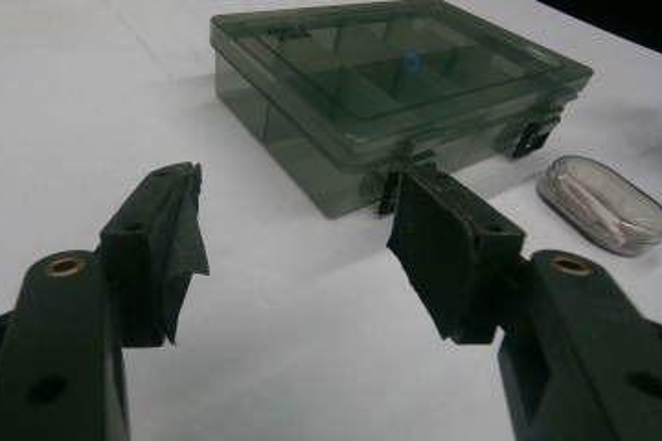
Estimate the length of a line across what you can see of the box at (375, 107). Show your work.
True size: about 20.5 cm
Opposite edges: (240, 119), (578, 91)
Apparent size = sqrt((578 - 240)^2 + (119 - 91)^2) = 339 px
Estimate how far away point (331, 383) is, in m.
0.141
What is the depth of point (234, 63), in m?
0.217
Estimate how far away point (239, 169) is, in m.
0.212
